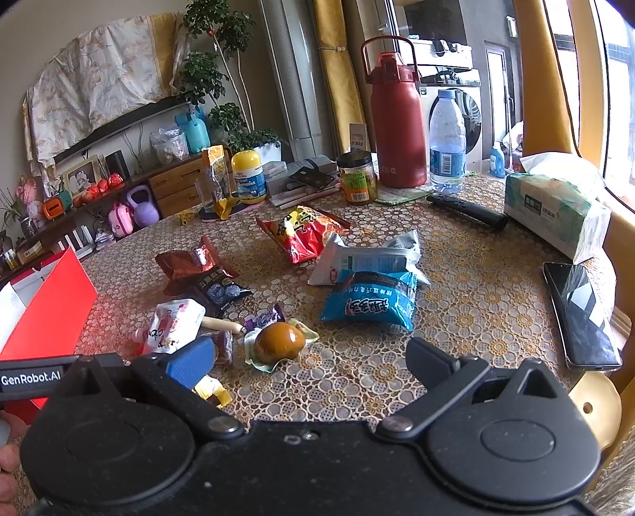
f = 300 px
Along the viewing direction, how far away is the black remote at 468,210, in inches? Around 15.2 in
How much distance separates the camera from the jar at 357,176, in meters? Around 0.462 m
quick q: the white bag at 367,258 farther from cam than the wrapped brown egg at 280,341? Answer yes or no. Yes
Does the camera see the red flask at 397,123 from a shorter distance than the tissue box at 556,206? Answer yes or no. No
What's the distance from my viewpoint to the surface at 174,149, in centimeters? Around 139.9 cm
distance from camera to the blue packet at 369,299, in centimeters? Around 25.7 cm
